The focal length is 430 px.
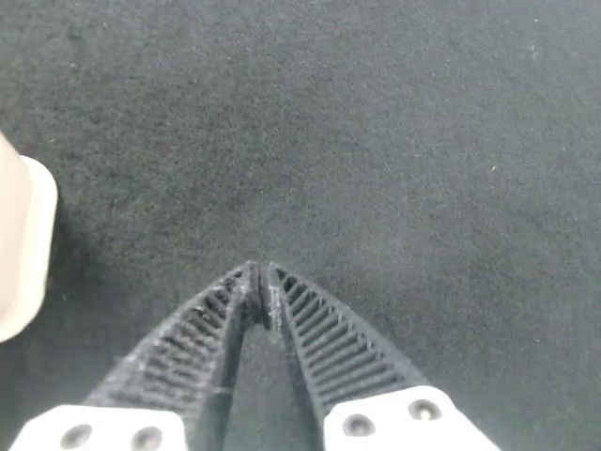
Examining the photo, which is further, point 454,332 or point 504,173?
point 504,173

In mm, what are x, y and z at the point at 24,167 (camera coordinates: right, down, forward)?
(-95, -18, 150)

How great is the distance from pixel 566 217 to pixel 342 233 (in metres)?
0.113

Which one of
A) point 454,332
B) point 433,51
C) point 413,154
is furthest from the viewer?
point 433,51

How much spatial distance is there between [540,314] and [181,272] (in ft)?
0.502

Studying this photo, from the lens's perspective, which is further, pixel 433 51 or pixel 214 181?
pixel 433 51

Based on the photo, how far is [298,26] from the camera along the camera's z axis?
0.215 metres

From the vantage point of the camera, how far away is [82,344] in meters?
0.150

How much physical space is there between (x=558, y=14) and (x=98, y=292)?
28.9cm

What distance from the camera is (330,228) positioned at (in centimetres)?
18.1

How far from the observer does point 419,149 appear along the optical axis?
203 mm

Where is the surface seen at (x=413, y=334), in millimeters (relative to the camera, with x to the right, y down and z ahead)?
(48, 47, 173)

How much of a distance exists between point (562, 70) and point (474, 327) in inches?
6.26

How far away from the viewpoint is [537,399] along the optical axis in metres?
0.173

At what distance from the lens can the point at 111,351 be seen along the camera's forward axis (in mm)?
151

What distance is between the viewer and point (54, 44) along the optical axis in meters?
0.187

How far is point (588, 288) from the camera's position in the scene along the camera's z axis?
0.638ft
